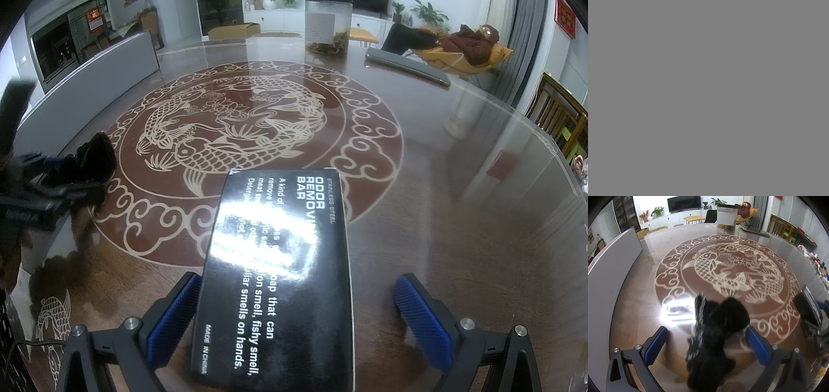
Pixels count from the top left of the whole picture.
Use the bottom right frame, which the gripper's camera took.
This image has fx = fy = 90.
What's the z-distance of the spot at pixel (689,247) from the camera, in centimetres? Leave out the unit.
21

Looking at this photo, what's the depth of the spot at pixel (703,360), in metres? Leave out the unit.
0.07

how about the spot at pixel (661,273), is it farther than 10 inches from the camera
no

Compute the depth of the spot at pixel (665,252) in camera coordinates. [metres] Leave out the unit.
0.21

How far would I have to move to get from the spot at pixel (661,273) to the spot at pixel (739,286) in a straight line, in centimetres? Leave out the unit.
15

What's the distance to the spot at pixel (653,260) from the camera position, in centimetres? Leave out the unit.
19

